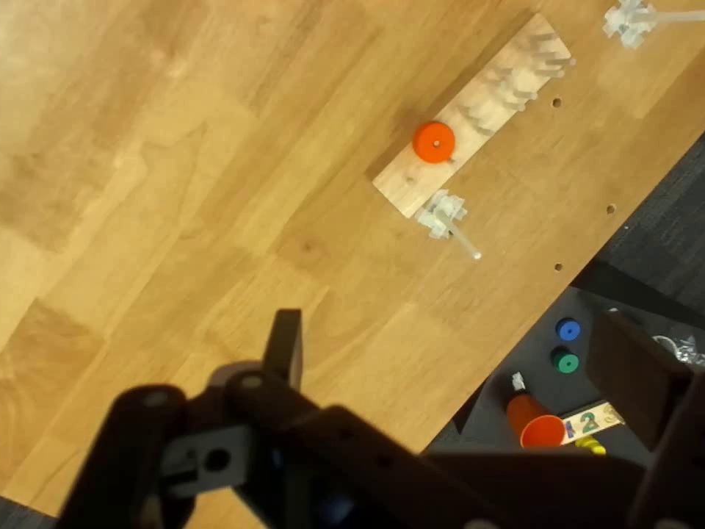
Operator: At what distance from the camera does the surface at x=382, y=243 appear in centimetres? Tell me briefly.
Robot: Its depth is about 55.0 centimetres.
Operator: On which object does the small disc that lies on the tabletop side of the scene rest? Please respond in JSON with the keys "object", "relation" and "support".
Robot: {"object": "orange disc", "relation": "on", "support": "wooden board with pegs"}
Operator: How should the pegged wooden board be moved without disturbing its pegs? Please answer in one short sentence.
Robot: Grip the board by its wooden sides and keep it level, avoiding contact with the pegs.
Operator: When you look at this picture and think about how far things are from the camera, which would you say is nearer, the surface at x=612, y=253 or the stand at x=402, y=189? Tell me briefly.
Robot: Looks like the stand at x=402, y=189.
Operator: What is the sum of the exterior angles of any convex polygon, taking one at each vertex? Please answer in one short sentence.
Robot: The exterior angles of any convex polygon sum to 360 degrees.
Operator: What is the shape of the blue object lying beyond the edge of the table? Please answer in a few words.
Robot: Round, like a small disc.
